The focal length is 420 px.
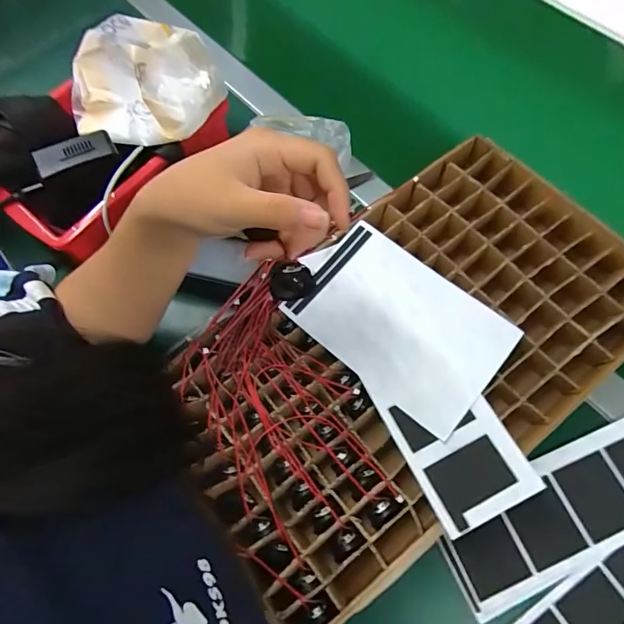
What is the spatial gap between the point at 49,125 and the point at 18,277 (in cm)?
23.8

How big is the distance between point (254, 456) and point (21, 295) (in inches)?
8.92

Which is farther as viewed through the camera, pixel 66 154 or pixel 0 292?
pixel 66 154

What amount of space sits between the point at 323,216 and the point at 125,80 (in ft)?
1.222

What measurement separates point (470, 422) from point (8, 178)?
19.39 inches

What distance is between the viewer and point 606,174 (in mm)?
768

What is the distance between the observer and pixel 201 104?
419 millimetres

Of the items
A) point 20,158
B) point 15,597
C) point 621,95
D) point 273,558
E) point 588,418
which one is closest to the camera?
point 15,597

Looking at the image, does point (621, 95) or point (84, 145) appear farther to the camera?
point (621, 95)

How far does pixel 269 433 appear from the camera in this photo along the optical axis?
354 millimetres

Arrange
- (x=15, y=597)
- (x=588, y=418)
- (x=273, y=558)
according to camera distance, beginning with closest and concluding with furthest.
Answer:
(x=15, y=597), (x=273, y=558), (x=588, y=418)

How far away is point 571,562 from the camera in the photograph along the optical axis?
1.123 ft

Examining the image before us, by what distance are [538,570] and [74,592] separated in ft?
1.097

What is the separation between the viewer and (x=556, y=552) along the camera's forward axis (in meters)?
0.345

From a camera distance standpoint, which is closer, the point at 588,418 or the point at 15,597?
the point at 15,597

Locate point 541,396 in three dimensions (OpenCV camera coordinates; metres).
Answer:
(0.213, 0.078, 0.395)

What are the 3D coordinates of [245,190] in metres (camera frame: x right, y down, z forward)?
(-0.035, -0.064, 0.221)

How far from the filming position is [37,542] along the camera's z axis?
204 millimetres

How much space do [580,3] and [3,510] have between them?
3.108 feet

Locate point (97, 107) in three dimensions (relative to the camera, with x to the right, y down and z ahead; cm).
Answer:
(-23.6, -22.4, 46.6)

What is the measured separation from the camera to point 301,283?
28.0cm

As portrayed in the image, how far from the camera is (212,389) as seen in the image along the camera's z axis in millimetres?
365

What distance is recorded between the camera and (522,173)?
44.1cm
